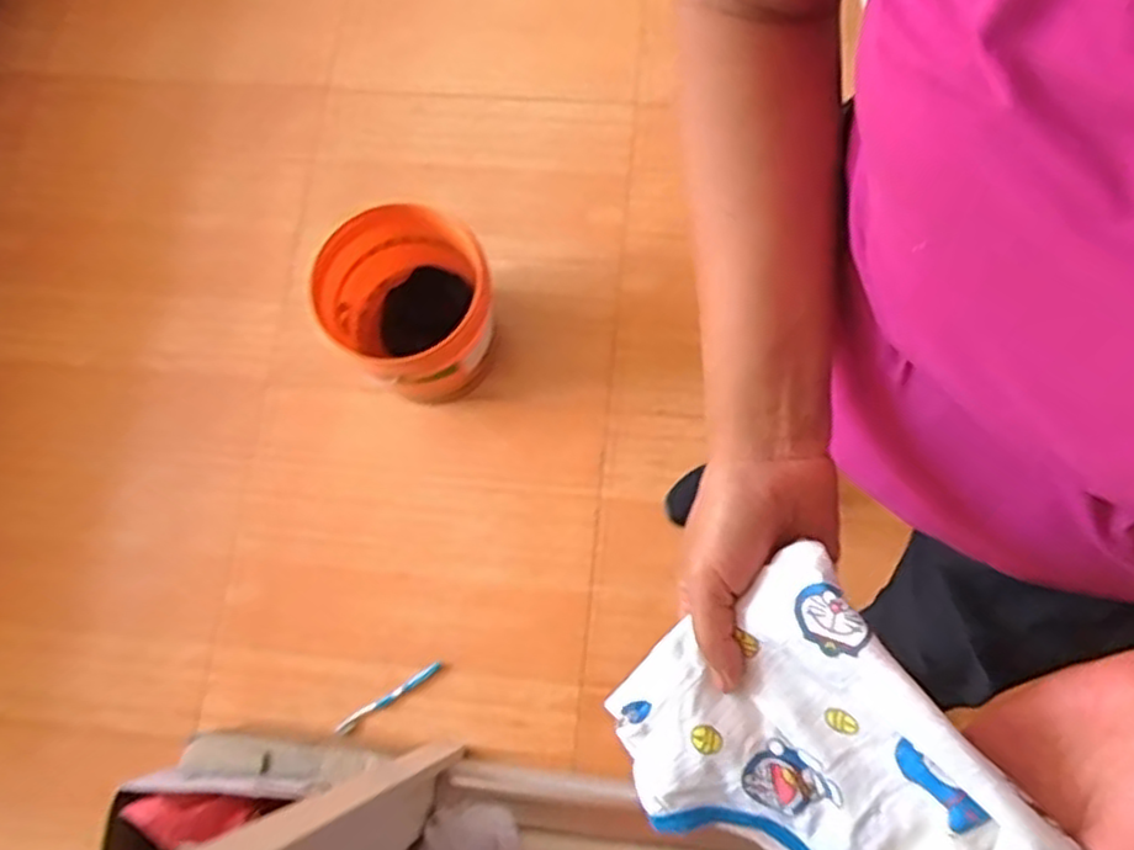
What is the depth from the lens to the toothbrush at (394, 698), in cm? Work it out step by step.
Edge pixels: (334, 733), (443, 663)
Actual span parallel to the image plane ≈ 20.2 cm
Span in the image = √((443 - 334)² + (733 - 663)²) = 130 px
Focal length ≈ 820 px
Distance = focal length × actual span / span in the image = 820 × 20.2 / 130 = 127.4 cm
